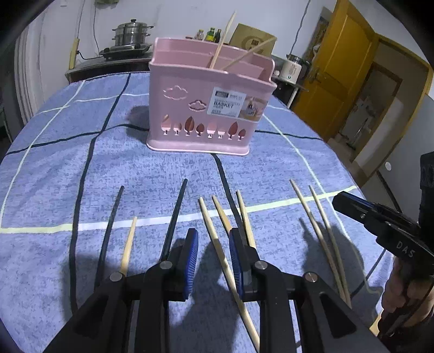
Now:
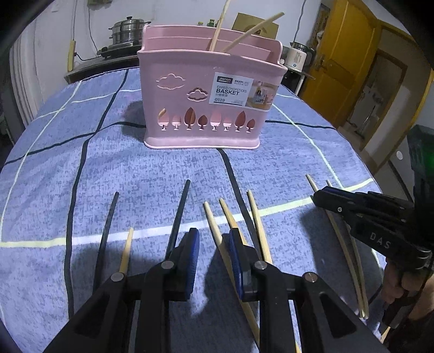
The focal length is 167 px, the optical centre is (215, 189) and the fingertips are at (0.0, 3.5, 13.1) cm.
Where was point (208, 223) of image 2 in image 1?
[202, 215]
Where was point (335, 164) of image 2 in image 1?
[319, 171]
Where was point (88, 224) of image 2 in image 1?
[94, 213]
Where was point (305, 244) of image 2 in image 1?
[287, 238]
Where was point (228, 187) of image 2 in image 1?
[220, 186]
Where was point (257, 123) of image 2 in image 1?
[248, 133]
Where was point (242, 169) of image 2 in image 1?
[232, 172]
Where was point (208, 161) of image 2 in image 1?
[203, 164]
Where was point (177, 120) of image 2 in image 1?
[178, 126]
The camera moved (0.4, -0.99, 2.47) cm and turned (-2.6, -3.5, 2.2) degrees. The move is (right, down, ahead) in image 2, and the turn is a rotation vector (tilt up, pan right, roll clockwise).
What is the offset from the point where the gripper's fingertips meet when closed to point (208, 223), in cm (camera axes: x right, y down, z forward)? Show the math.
In image 1: (202, 215)
Lens distortion: small
Corrected for the turn = (202, 215) rotated by (2.6, 3.5, -2.2) degrees = (213, 208)
Parallax in y = 208 − 223 = -15 px
Pixels from centre = 208 − 189 = 19 px
Depth = (focal length × move down − pixels from centre × move ahead) ÷ parallax = (167 × (-0.99) − 19 × 2.47) ÷ (-15) = (-165.33 − 46.93) ÷ (-15) = -212.26 ÷ (-15) = 14.2 cm
Right of the camera = (x − centre x) × depth ÷ focal length = (208 − 215) × 14.2 ÷ 167 = -0.6 cm
Down from the camera = (y − centre y) × depth ÷ focal length = (223 − 189) × 14.2 ÷ 167 = 2.9 cm
Offset = (right, down, depth) − fingertips = (-0.6, 2.9, 14.2) − (0.0, 3.5, 13.1) = (-0.6, -0.6, 1.1) cm
Would closing now pinch that exact spot? maybe
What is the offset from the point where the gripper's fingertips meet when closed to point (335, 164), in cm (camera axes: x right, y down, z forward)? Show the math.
In image 1: (319, 171)
Lens distortion: too large to triangulate
Depth ≈ 22.5 cm
Right of the camera ≈ 20.3 cm
Down from the camera ≈ -4.3 cm
Offset = (right, down, depth) − fingertips = (20.3, -4.3, 22.5) − (0.0, 3.5, 13.1) = (20.3, -7.8, 9.4) cm
Would closing now pinch that exact spot? no
